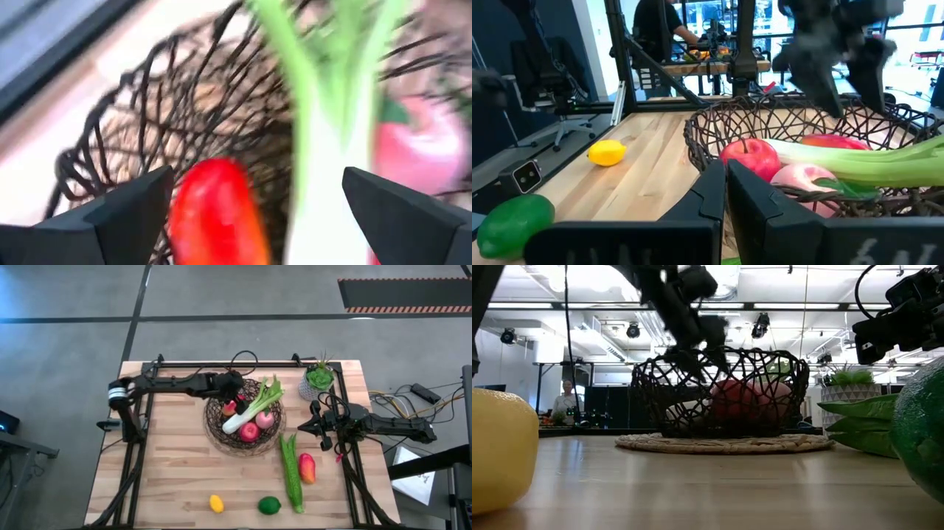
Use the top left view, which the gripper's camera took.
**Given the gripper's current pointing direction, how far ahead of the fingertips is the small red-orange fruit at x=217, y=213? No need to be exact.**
3 centimeters.

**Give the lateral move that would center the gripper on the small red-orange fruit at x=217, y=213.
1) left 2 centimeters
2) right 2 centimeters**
1

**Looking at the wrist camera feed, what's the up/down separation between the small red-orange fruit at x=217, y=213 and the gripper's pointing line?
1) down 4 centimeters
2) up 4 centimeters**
1

